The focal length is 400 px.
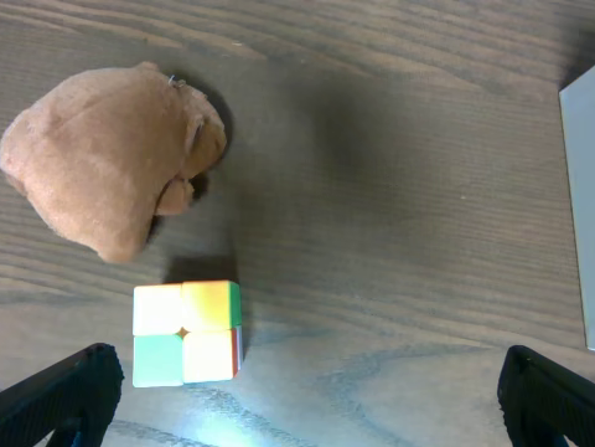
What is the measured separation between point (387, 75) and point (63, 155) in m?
0.216

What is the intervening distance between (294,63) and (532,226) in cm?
20.2

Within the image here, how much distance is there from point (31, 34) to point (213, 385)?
0.273m

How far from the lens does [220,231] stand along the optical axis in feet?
0.866

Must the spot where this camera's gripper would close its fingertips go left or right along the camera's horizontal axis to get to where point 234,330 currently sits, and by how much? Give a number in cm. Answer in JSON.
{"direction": "left", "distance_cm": 3.4}

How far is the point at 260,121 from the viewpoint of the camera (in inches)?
11.02

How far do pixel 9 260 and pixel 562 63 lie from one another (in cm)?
41.0

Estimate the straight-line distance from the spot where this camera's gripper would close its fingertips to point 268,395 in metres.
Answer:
0.168

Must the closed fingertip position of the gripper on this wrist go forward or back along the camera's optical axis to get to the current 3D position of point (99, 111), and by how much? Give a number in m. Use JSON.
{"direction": "forward", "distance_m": 0.092}

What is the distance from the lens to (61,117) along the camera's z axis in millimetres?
187

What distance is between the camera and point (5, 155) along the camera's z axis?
19.8 centimetres

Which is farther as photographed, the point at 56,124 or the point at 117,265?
the point at 117,265

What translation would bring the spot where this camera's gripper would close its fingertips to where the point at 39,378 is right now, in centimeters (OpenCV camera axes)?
(-5.1, -0.4, -1.7)

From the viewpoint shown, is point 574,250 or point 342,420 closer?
point 342,420

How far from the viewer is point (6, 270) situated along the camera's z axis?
0.254 m

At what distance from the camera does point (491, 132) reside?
0.935ft

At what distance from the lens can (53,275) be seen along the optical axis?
255 mm

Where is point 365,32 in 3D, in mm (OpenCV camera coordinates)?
(50, -141, 296)

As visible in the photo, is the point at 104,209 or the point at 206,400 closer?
the point at 104,209

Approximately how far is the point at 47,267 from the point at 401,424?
242 mm

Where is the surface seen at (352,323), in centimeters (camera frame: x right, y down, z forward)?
(3.5, 6.4, 25.6)

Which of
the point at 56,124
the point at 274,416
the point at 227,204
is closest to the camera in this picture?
the point at 56,124

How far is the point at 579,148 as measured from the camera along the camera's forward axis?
0.270 metres

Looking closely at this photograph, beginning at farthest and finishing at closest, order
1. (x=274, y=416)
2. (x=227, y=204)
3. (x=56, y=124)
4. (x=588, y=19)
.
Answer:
(x=588, y=19)
(x=227, y=204)
(x=274, y=416)
(x=56, y=124)

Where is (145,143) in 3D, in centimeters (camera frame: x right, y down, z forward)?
(-7.4, -3.9, 19.7)

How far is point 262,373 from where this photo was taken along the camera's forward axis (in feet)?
0.815
